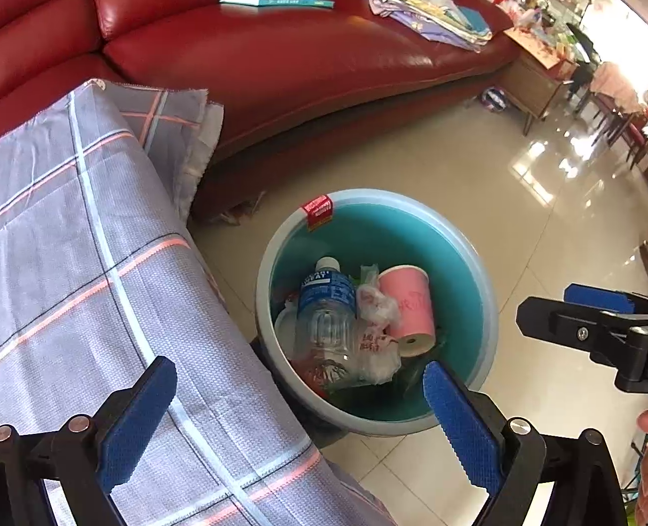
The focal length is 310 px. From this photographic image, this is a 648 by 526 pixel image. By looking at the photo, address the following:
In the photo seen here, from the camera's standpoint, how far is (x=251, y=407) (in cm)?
14.9

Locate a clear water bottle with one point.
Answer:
(325, 312)

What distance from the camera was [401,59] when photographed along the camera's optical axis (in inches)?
24.42

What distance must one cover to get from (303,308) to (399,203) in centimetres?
14.7

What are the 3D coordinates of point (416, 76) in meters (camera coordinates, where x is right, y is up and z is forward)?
(0.248, 0.481, 0.666)

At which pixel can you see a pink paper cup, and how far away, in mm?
(409,309), 311 mm

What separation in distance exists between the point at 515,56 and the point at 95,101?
169.7cm

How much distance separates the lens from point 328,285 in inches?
12.53

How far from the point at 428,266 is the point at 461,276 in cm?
4.8

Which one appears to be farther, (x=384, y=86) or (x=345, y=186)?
(x=345, y=186)

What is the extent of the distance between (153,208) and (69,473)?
0.196 meters

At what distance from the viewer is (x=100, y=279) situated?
0.542ft

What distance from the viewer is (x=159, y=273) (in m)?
0.174

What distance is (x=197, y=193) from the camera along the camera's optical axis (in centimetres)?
52.3

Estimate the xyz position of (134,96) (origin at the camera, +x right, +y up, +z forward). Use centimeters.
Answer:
(-26.8, 24.9, 33.8)

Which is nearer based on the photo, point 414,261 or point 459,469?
point 414,261

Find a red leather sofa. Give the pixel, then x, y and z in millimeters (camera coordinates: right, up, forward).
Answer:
(282, 51), at (-70, 408, 488)

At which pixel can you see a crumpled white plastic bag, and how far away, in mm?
(374, 336), 283 mm

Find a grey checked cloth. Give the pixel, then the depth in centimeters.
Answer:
[55,262], 16.2 centimeters

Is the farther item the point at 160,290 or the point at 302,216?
the point at 302,216

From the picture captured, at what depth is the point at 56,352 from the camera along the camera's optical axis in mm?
135

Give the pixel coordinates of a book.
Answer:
(276, 0)

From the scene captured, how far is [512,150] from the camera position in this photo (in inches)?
49.35
